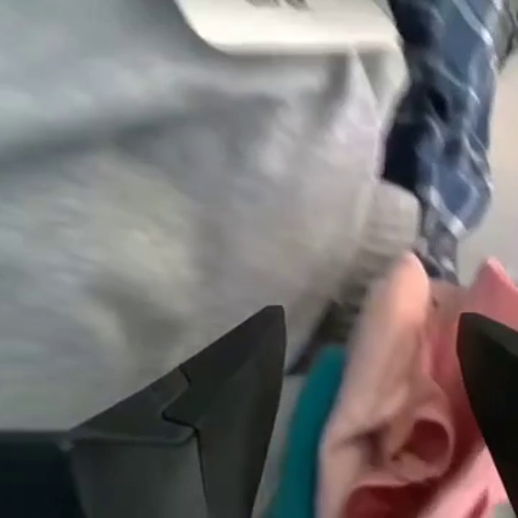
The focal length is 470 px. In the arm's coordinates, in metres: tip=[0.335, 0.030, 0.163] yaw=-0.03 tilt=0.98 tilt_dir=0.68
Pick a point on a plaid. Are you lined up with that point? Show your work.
Plaid: pixel (448, 28)
Where the gripper would land if lowered straight down: (365, 339)
Gap right in the image ≈ 0.049 m
Gap up in the image ≈ 0.113 m
Image right, in the arm's axes = (cos(yaw), sin(yaw)) = (cos(-0.03), sin(-0.03)) = (1.000, -0.030)
Image up, in the arm's axes = (-sin(yaw), cos(yaw)) = (0.030, 1.000)
Move = gap right · image right + gap up · image up = 0.049 · (1.000, -0.030) + 0.113 · (0.030, 1.000) = (0.052, 0.112) m
New position = tip + move = (0.335, 0.030) + (0.052, 0.112) = (0.387, 0.142) m
Distance to move = √(0.052² + 0.112²) = 0.123 m
Lined up (within 0.02 m)? 0.123 ≥ 0.02, so no
